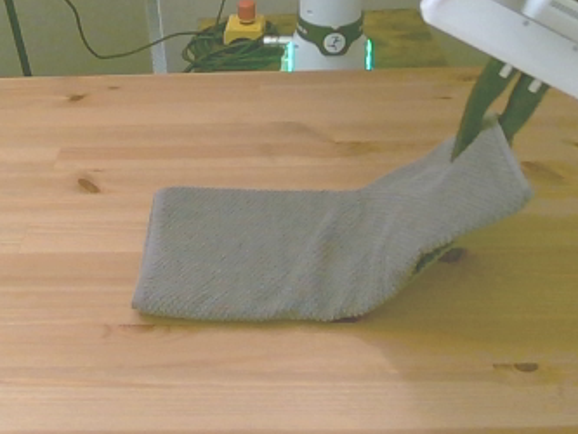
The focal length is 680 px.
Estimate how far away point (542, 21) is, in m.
0.536
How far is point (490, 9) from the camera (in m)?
0.540
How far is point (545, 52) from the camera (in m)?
0.542
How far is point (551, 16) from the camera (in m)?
0.536
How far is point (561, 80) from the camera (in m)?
0.547
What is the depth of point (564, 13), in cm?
53.3
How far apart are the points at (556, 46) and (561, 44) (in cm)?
0.4
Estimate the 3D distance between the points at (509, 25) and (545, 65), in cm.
4.5
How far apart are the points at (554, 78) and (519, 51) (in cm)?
3.7
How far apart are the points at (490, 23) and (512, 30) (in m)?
0.019
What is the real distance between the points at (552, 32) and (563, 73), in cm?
3.6
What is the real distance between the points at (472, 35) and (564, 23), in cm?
7.0
